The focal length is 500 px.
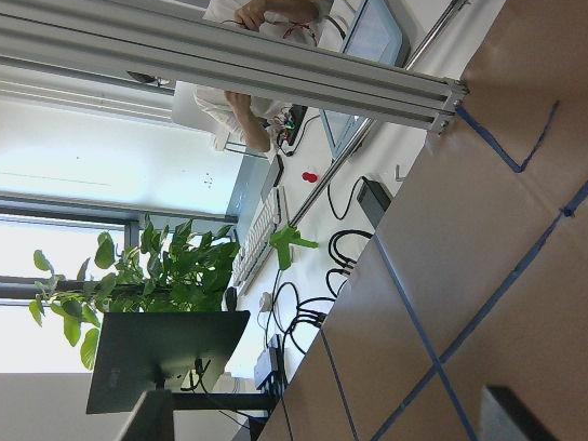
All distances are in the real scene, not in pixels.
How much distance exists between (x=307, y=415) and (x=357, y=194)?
437mm

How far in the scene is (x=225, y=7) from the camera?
1.54 meters

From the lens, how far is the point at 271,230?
1387 millimetres

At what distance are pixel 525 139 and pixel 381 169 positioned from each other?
406 millimetres

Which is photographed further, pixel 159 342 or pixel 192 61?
pixel 159 342

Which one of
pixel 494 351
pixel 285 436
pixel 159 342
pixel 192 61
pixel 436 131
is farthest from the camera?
pixel 159 342

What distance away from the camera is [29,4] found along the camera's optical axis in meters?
0.44

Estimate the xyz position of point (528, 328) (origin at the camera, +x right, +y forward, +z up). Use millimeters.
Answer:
(235, 509, -108)

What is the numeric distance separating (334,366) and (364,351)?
10.7 centimetres

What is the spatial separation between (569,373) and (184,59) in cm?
47.5

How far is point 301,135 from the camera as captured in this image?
4.286ft

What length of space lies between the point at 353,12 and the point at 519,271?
0.77m

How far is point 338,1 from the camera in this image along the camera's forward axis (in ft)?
3.87

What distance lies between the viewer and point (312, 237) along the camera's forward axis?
1.17 meters

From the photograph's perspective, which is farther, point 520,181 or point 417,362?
point 417,362

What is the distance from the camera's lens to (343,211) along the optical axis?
1.05 metres

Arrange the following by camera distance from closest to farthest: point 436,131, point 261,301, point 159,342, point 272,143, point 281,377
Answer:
point 436,131
point 159,342
point 281,377
point 261,301
point 272,143

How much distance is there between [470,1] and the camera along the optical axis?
0.74 m

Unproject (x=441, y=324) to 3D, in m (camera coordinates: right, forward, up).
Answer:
(0.183, 0.628, -0.130)

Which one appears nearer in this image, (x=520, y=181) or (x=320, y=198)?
(x=520, y=181)

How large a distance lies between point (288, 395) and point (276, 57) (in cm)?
74.1

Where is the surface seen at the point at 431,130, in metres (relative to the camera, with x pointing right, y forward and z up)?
(0.176, 0.644, 0.115)

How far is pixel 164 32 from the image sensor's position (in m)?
0.49
